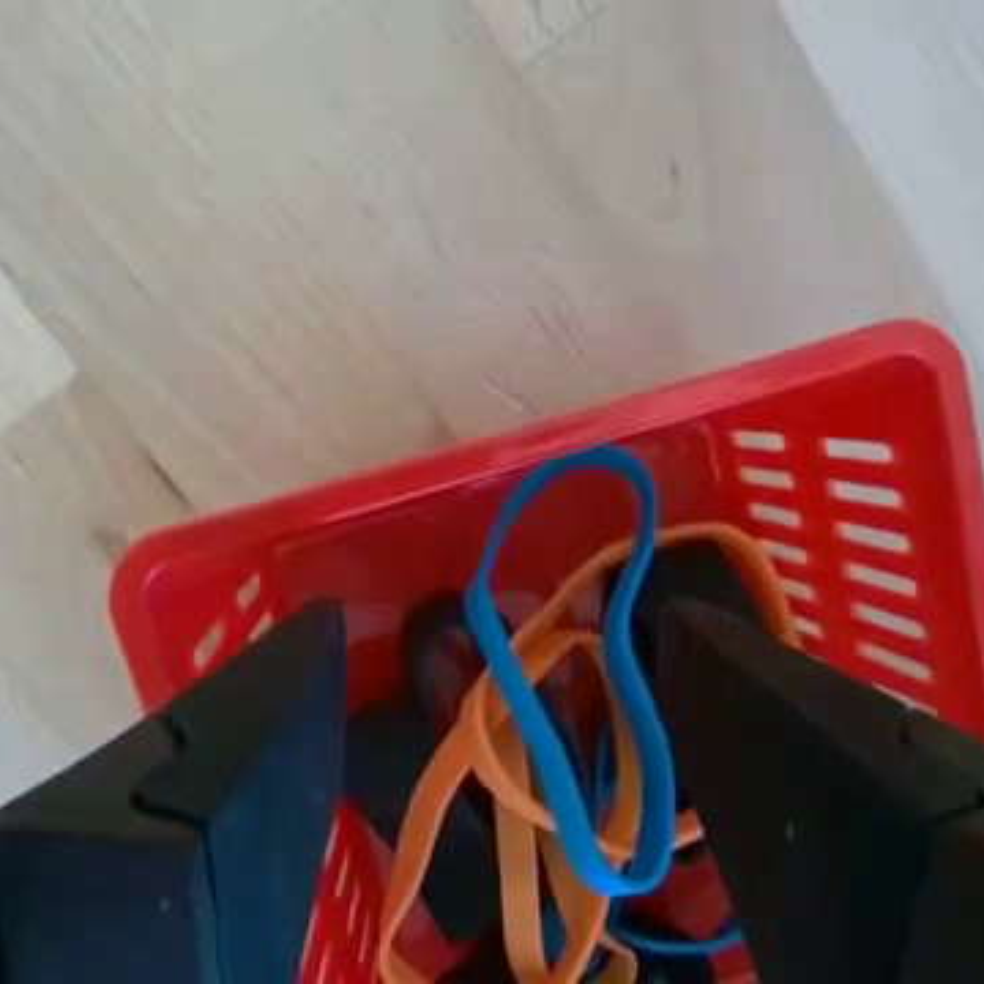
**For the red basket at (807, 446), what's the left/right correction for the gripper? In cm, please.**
Right: 5.1 centimeters.

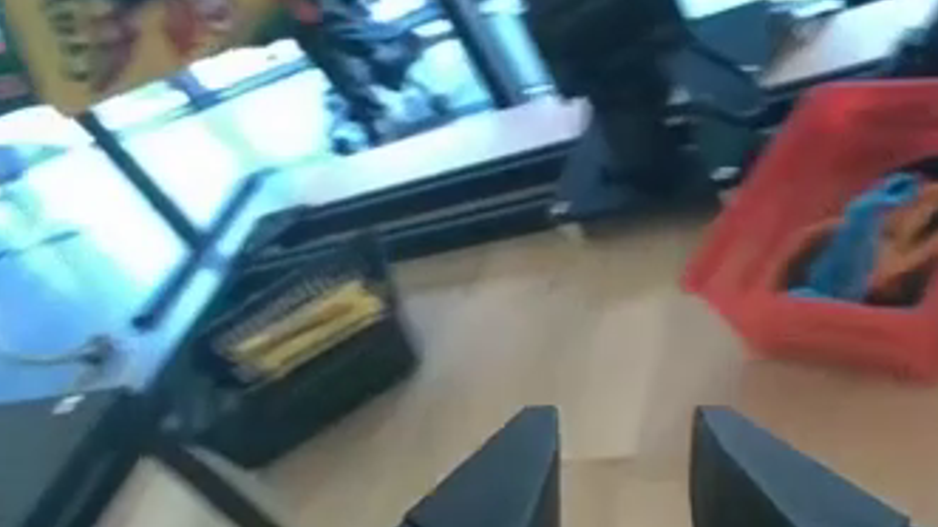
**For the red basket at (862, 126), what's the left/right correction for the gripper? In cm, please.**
Right: 15.8 centimeters.

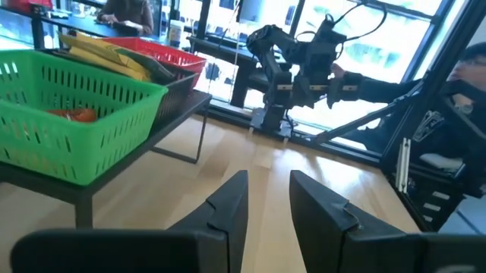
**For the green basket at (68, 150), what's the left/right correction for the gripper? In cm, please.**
Left: 12.4 centimeters.

